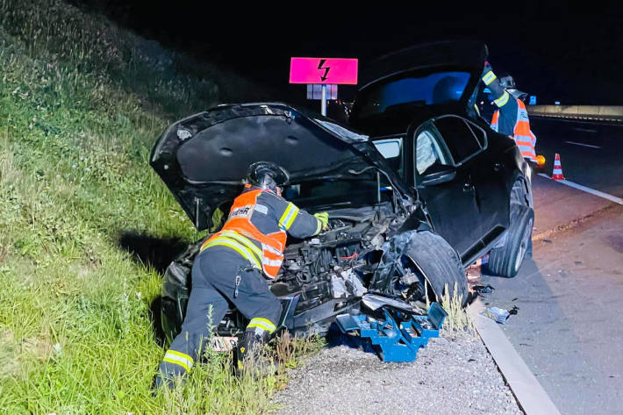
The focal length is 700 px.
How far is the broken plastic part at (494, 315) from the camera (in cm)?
593.8
